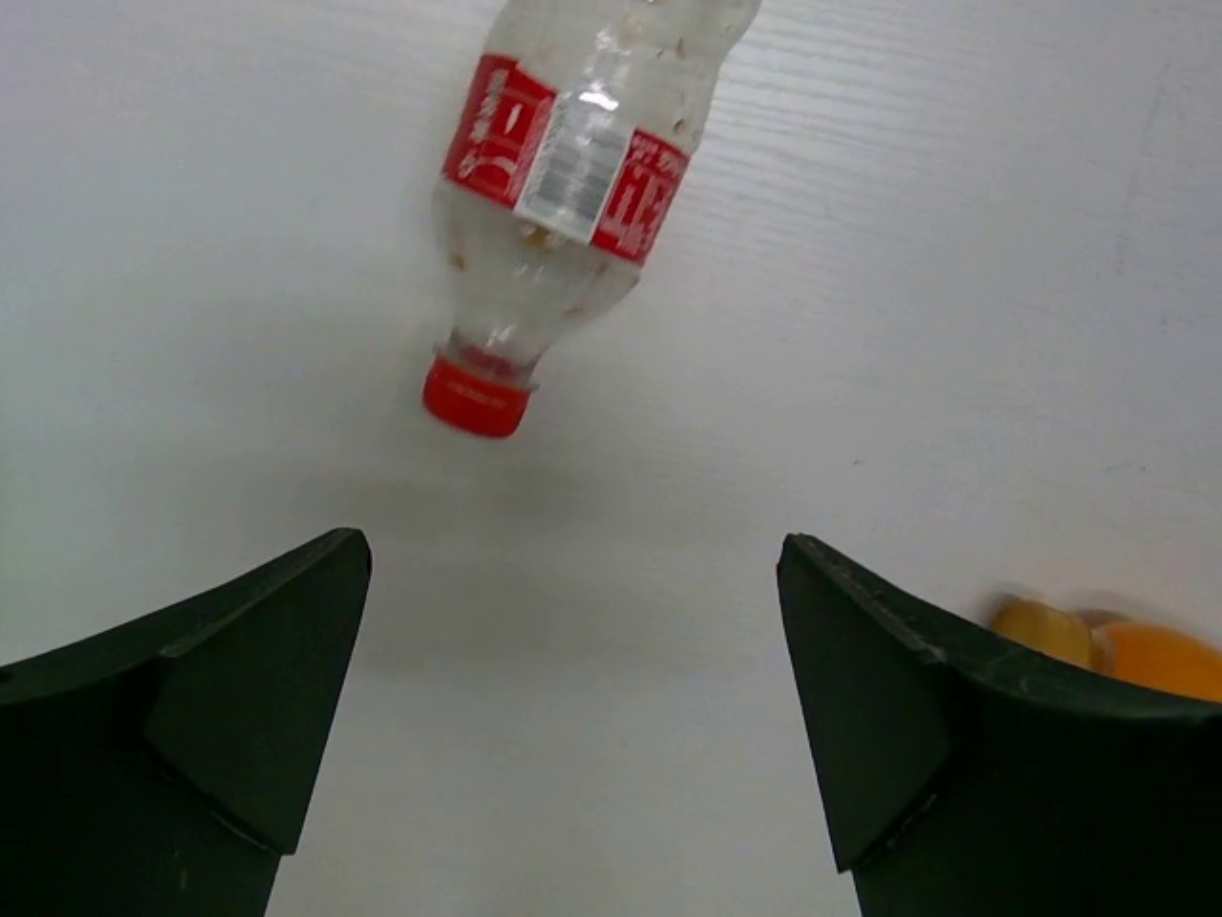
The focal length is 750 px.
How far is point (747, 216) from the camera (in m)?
0.241
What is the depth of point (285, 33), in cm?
21.9
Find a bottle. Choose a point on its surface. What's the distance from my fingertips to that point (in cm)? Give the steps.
Where the fingertips would meet: at (569, 550), depth ≈ 14.9 cm
Bottle: at (575, 144), depth ≈ 18.0 cm
Ahead = object depth − fingertip depth = 18.0 − 14.9 = 3.1 cm
Right of the fingertips ≈ 0.0 cm
Down from the fingertips ≈ -9.4 cm
Distance = √(ahead² + right² + down²) = √(3.1² + 0.0² + (-9.4)²) = 9.9 cm
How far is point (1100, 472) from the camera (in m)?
0.276
